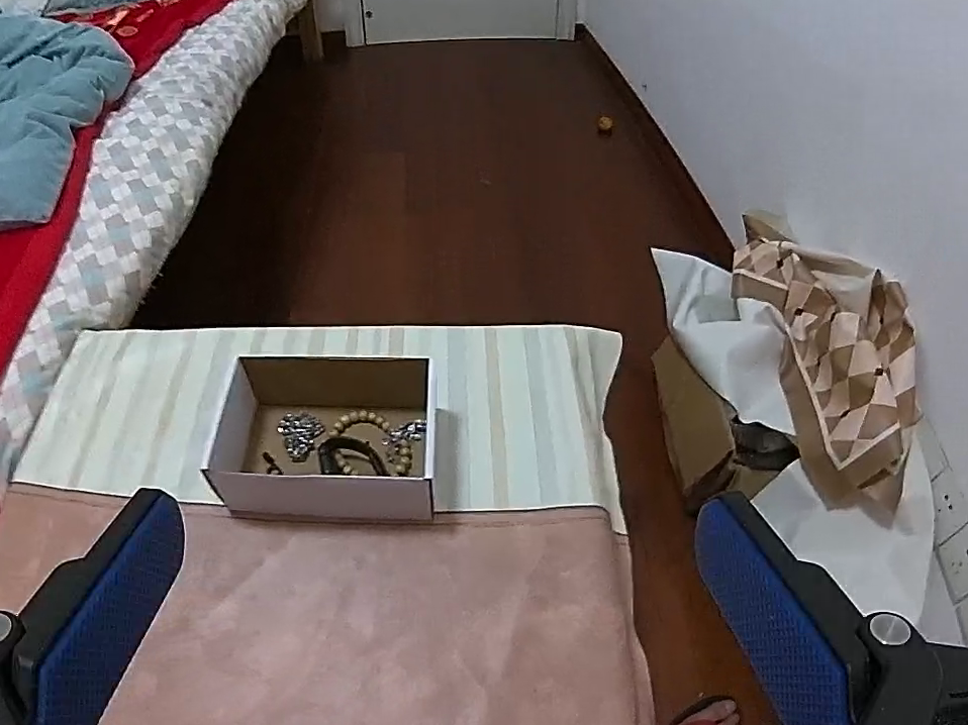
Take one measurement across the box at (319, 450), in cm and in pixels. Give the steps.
Actual size ≈ 14.3 cm
Edges: (319, 520), (321, 356)
Size in the image = sqrt((321 - 319)^2 + (520 - 356)^2) = 164 px
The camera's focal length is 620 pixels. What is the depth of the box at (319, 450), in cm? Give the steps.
Distance from the camera = focal length * actual size / size in the image = 620 * 14.3 / 164 = 54.1 cm
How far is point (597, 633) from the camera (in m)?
0.423
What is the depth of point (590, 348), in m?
0.662
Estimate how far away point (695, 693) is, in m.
0.732
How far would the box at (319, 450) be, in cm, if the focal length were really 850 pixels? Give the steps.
Distance from the camera = focal length * actual size / size in the image = 850 * 14.3 / 164 = 74.1 cm
